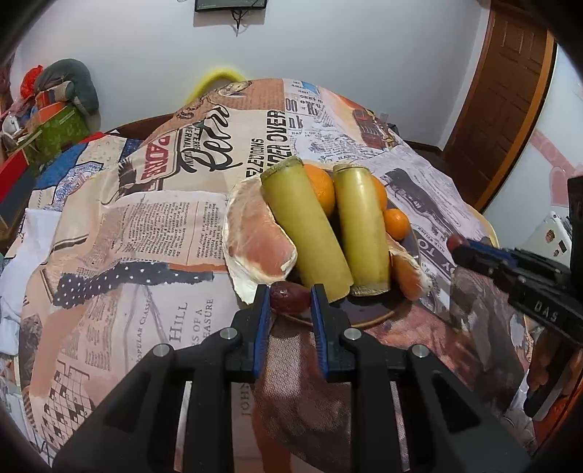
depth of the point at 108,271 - 15.2 cm
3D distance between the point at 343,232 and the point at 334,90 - 157.7 cm
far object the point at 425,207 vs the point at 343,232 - the point at 425,207
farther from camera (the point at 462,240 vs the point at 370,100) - the point at 370,100
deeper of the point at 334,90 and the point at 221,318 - the point at 334,90
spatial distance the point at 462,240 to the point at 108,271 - 31.5 cm
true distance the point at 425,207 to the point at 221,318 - 29.7 cm
